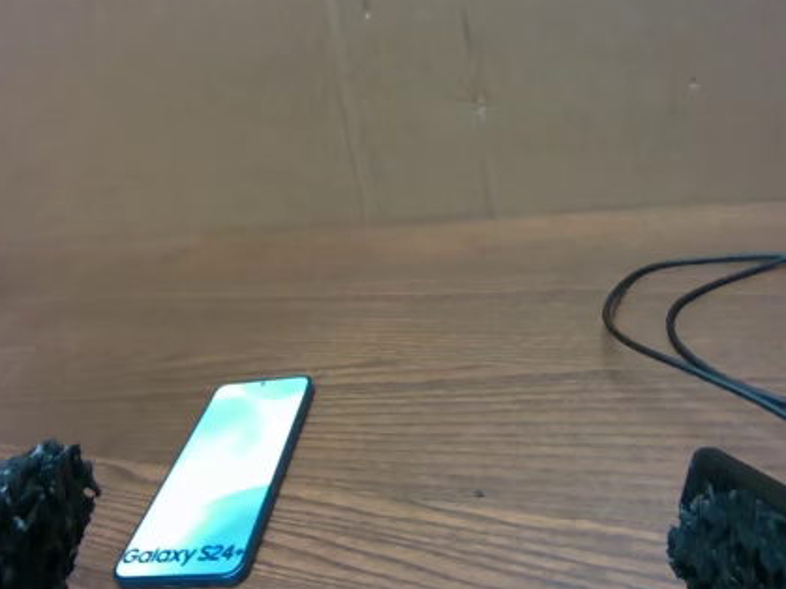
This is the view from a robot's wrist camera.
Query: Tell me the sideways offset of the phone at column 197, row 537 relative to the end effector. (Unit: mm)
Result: Approximately 104 millimeters to the left.
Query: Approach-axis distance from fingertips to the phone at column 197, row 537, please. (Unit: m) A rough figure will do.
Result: 0.16 meters along the approach axis.
